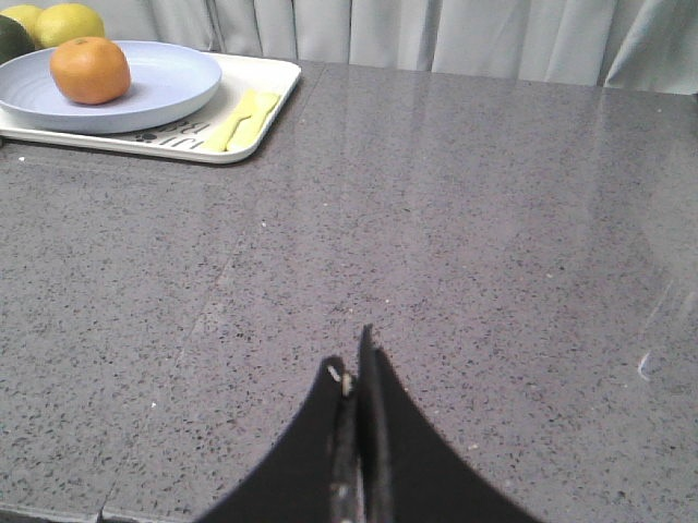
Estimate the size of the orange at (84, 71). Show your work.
True span ≈ 7.1 cm
Opposite edges: (55, 82), (126, 58)
Span in pixels = sqrt((126 - 55)^2 + (82 - 58)^2) = 75 px
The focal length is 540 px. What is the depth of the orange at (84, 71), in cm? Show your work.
Depth = focal length * true span / span in pixels = 540 * 7.1 / 75 = 51.1 cm
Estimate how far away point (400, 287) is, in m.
0.36
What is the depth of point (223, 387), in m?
0.29
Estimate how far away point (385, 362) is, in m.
0.11
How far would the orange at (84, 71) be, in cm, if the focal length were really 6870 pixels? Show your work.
Depth = focal length * true span / span in pixels = 6870 * 7.1 / 75 = 650.4 cm
